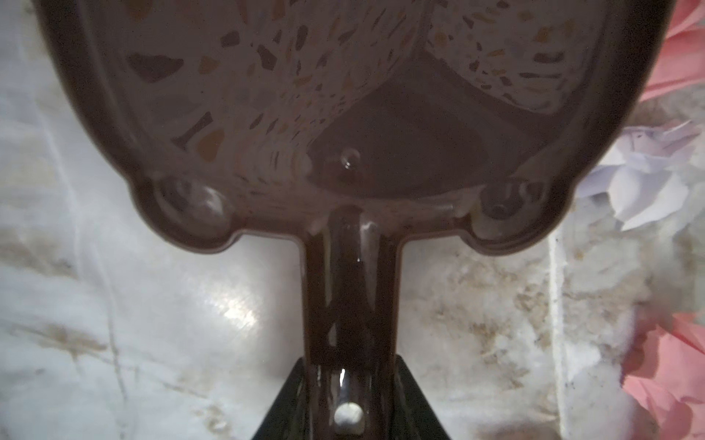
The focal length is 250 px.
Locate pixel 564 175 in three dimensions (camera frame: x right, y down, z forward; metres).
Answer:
(0.077, -0.019, 0.087)

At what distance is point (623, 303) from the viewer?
0.346 ft

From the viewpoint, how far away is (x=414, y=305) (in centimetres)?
9.6

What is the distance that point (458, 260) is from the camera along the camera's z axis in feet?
0.310

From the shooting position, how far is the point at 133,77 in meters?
0.071

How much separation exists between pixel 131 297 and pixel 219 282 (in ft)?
0.098

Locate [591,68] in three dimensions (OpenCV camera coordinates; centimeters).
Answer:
(8.2, -5.2, 8.3)

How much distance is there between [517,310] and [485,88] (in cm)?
8.0

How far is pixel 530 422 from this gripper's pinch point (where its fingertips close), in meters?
0.089

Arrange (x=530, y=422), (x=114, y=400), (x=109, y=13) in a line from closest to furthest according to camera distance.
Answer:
1. (x=109, y=13)
2. (x=114, y=400)
3. (x=530, y=422)

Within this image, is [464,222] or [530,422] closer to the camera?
[464,222]

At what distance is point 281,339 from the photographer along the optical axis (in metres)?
0.092

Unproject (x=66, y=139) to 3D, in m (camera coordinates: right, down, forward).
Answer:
(-0.087, -0.027, 0.076)

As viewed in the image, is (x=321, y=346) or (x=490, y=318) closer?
(x=321, y=346)

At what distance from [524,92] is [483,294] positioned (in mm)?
70

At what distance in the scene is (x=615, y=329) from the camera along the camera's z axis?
10.7 centimetres

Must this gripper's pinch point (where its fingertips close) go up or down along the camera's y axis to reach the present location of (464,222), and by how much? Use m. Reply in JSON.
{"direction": "up", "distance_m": 0.054}

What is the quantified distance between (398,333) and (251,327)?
0.183ft

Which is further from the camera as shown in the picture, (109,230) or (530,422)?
(530,422)

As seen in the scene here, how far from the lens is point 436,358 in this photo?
0.100m

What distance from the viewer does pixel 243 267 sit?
8.7 centimetres

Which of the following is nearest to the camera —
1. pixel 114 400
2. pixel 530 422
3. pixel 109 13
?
pixel 109 13

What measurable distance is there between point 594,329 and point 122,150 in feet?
0.616

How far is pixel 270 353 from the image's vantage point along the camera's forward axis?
9.3 centimetres

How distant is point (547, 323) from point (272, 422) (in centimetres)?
11.1

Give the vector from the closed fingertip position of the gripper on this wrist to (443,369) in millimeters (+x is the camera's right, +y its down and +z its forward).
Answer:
(40, 2, 7)

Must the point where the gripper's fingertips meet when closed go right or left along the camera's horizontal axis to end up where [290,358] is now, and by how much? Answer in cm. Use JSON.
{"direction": "left", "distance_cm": 2.1}
